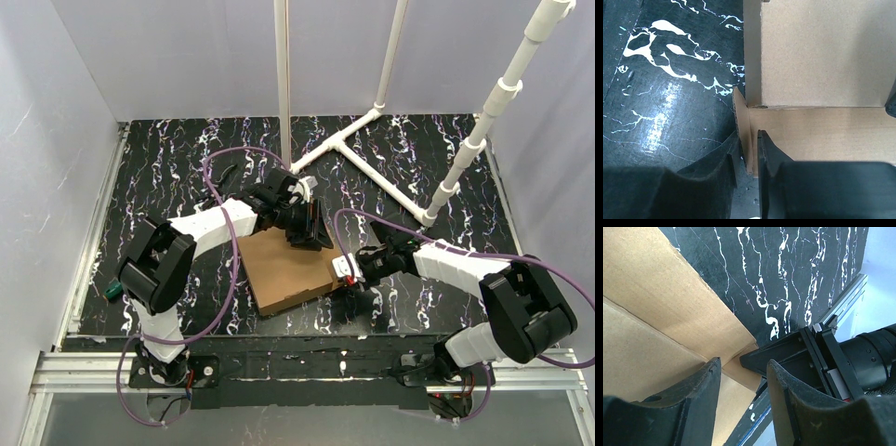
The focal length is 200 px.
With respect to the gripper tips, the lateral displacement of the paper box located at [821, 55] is 4.6 cm to the right.
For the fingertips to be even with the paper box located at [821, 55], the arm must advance 2.0 cm.
